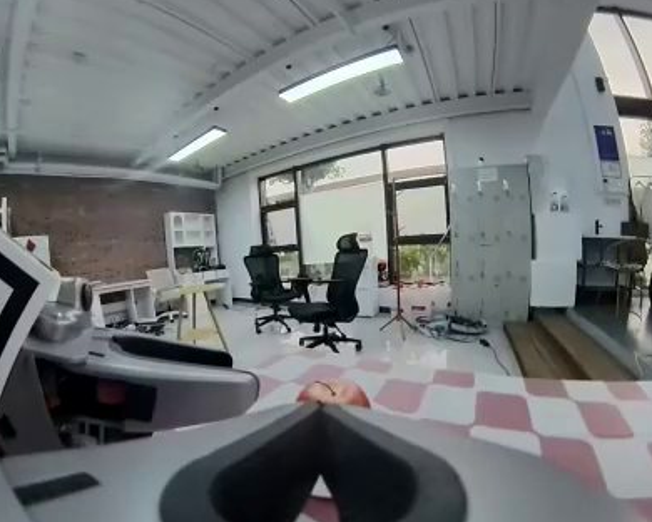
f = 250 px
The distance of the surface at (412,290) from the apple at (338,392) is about 3.10 meters.
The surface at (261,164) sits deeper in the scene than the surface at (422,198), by 0.97 meters.
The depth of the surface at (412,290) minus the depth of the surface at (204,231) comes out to -1.89 meters.
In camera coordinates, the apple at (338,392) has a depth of 0.24 meters.
